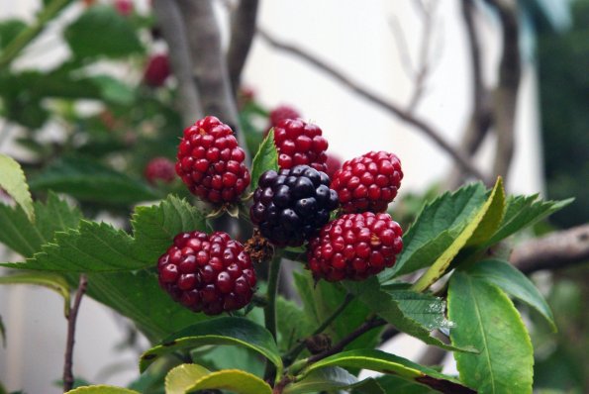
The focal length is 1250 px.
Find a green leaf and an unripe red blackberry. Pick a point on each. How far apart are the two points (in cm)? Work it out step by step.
Green leaf: pixel (218, 337), depth ≈ 28.4 cm
Unripe red blackberry: pixel (207, 272), depth ≈ 29.3 cm
Gap across the image ≈ 1.4 cm
Depth gap = 29.3 - 28.4 = 0.9 cm
Distance = √(gap across the image² + depth gap²) = √(1.4² + 0.9²) = 1.7 cm
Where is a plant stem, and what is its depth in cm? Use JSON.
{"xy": [271, 307], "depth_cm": 30.8}
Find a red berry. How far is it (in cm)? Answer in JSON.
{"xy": [354, 246], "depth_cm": 28.7}
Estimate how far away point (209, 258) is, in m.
0.293
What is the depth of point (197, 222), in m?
0.304
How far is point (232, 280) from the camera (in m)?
0.294
